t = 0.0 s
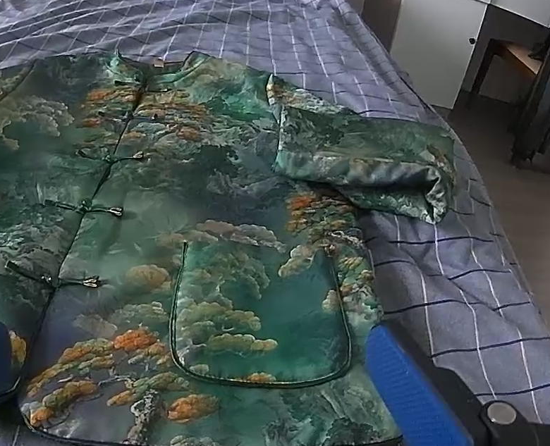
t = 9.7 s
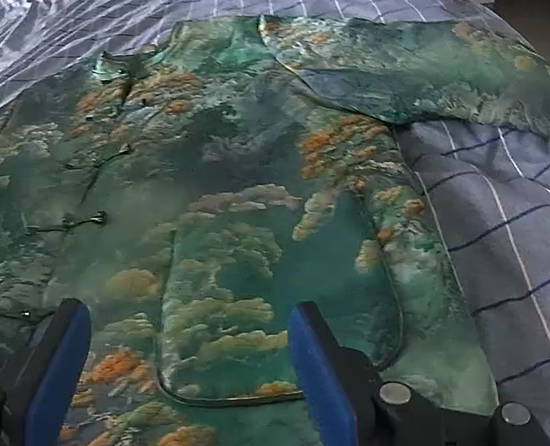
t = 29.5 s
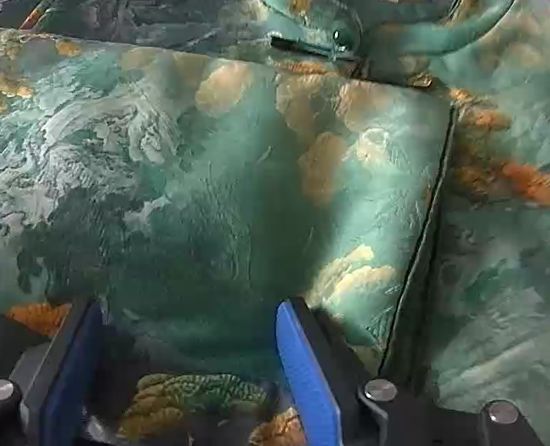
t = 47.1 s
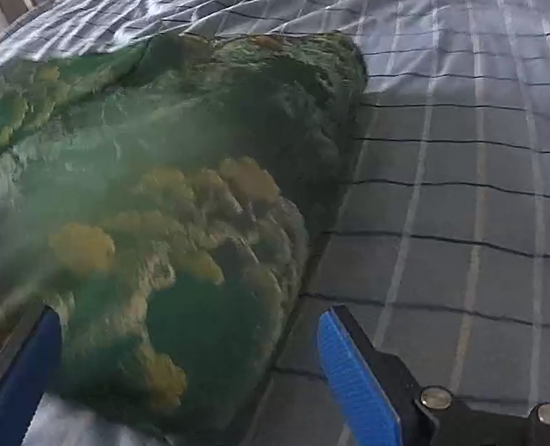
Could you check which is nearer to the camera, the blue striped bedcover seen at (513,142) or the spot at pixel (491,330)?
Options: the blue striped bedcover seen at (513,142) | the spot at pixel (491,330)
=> the spot at pixel (491,330)
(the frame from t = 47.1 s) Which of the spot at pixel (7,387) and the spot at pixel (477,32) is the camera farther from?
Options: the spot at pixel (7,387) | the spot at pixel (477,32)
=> the spot at pixel (477,32)
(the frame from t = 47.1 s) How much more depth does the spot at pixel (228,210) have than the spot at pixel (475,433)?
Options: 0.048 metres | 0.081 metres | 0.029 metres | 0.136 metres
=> 0.136 metres
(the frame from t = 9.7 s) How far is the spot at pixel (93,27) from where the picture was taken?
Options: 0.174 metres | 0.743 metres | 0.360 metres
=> 0.743 metres
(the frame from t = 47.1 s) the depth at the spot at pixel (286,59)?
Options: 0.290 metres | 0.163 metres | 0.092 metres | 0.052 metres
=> 0.290 metres
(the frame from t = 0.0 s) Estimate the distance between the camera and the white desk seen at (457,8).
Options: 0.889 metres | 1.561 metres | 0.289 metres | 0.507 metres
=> 1.561 metres
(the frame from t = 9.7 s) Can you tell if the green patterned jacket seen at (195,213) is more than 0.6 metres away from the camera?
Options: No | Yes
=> No
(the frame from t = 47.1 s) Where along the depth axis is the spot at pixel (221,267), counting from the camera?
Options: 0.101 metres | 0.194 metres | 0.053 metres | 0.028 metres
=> 0.194 metres
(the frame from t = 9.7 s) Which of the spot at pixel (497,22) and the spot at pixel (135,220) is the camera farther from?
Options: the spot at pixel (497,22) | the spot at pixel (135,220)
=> the spot at pixel (497,22)
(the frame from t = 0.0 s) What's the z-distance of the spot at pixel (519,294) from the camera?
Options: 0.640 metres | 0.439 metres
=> 0.439 metres
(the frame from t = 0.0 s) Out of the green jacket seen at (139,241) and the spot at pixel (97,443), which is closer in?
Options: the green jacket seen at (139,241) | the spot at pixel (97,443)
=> the spot at pixel (97,443)
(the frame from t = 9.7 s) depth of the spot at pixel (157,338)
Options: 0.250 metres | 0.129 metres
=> 0.250 metres
